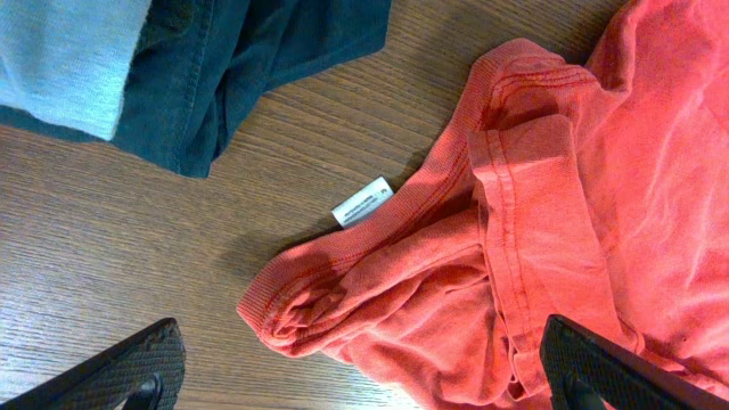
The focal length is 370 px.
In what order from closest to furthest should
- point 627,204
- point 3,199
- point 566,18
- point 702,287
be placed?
point 3,199, point 566,18, point 627,204, point 702,287

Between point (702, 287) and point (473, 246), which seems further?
point (702, 287)

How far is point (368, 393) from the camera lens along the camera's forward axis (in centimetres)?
23.7

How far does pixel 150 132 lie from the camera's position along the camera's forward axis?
0.452 feet

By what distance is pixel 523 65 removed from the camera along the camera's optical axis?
170 millimetres

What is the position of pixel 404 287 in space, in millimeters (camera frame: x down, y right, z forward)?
(43, 20, 197)

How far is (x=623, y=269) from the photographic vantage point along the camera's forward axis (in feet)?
0.779

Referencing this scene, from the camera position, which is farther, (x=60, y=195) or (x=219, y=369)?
(x=219, y=369)

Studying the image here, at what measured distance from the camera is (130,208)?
6.99 inches

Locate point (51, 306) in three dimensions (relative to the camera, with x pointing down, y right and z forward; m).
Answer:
(0.050, -0.157, 0.183)

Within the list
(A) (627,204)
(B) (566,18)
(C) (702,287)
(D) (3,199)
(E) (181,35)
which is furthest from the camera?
(C) (702,287)

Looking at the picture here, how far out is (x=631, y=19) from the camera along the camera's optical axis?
0.189 meters

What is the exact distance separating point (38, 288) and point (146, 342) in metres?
0.151

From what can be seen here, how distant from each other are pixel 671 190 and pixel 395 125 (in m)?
0.183

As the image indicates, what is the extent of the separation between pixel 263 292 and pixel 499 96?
0.154 metres

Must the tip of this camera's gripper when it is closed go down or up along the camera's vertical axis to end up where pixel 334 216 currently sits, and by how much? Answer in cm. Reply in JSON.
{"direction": "up", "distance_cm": 2.8}

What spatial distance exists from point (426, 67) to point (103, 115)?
141 mm

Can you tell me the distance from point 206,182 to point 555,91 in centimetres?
17.0

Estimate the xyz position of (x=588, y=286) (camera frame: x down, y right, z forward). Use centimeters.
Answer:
(4.2, 11.6, 19.2)

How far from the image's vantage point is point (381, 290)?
7.49 inches

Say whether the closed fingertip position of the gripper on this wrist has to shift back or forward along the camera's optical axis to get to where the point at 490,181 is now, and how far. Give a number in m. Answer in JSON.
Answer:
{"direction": "forward", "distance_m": 0.065}

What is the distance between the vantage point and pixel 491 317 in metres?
0.216

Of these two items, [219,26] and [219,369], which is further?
[219,369]

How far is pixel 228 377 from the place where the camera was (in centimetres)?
21.3

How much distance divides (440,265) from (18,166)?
0.205 m

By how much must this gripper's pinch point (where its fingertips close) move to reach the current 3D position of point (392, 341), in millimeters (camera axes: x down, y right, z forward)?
(42, 15, 113)

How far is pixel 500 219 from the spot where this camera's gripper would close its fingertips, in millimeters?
102
